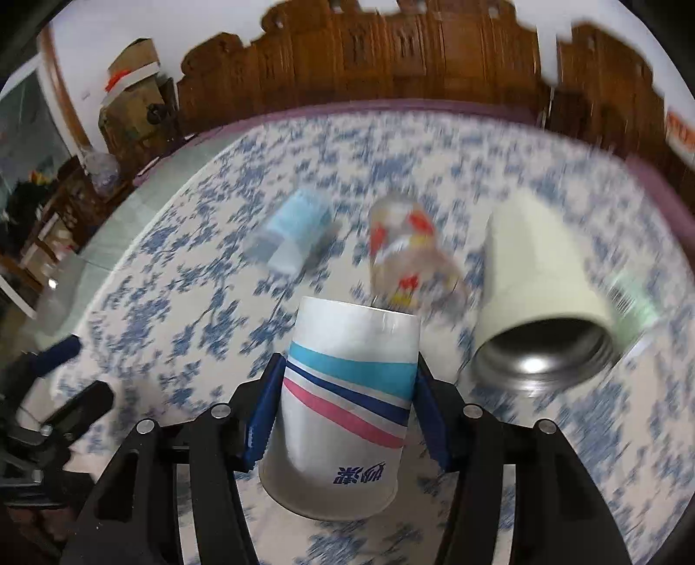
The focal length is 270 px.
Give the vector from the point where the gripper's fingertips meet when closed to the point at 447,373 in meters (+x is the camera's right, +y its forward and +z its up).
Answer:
(0.069, 0.042, -0.019)

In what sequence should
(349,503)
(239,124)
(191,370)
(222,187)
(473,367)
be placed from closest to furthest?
(349,503)
(473,367)
(191,370)
(222,187)
(239,124)

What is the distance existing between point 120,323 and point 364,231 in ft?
1.093

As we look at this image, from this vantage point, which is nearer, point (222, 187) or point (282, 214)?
point (282, 214)

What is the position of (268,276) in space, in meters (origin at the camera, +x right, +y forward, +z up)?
(-0.076, 0.254, 0.016)

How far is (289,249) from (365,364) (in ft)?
0.512

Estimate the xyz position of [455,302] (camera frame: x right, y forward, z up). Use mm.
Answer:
(86, 200, -8)

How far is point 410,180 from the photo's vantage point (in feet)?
1.037

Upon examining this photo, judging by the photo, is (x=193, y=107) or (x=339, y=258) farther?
(x=193, y=107)

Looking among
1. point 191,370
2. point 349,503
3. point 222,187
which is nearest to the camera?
point 349,503

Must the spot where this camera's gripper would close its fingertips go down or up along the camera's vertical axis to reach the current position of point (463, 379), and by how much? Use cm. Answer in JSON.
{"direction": "down", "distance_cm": 2.3}

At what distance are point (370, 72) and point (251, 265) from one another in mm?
1170

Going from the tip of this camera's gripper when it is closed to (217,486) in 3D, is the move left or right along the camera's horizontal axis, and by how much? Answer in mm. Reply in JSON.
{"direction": "left", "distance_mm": 31}

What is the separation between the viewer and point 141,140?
1.118 meters

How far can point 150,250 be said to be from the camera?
1.110 ft

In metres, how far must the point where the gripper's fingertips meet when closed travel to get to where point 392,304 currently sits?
0.091

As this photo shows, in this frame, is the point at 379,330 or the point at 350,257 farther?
the point at 350,257

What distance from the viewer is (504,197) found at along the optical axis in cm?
27.4

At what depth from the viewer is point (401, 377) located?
95 millimetres

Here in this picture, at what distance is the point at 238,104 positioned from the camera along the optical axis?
1183 millimetres

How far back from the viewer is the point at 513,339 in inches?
5.89

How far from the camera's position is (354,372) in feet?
0.288

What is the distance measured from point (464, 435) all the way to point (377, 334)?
4.5 centimetres

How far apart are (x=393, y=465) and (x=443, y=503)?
7.5cm

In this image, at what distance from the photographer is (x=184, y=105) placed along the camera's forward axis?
4.147 ft

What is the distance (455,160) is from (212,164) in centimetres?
50.9

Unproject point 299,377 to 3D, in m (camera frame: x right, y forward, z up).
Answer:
(-0.017, 0.092, -0.030)
